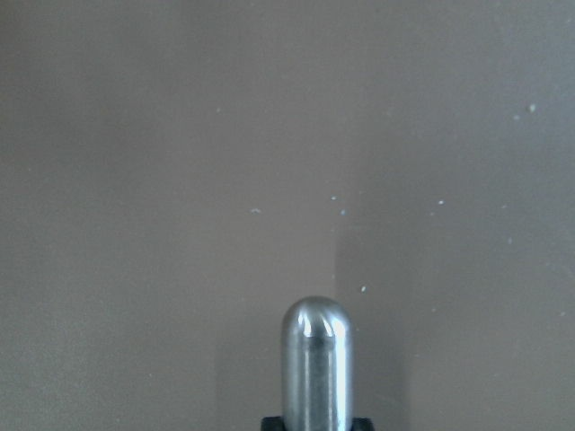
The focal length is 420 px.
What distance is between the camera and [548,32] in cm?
15.8

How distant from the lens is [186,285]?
176 mm

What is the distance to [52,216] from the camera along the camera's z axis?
17.2 cm

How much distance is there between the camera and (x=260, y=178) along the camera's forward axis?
0.168 meters

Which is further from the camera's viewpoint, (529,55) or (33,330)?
(33,330)

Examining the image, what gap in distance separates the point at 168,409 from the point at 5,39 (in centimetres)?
16.6

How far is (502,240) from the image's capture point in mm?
172

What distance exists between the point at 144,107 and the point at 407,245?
0.119 metres

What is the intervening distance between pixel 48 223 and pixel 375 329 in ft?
0.473

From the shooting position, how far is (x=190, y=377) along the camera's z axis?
183 millimetres

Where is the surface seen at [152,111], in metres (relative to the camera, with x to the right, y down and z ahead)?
(-0.053, -0.042, 0.164)

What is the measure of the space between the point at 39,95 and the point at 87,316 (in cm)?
9.2

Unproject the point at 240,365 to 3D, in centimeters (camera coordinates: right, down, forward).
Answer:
(-2.1, 6.4, 18.1)

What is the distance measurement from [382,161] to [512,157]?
2.04 inches

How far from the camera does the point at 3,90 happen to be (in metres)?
0.163

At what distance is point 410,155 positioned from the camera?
166mm

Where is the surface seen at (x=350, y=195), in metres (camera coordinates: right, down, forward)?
(0.025, -0.009, 0.169)

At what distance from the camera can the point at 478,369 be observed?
0.182m

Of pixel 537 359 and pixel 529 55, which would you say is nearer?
pixel 529 55

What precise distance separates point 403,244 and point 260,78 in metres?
0.088
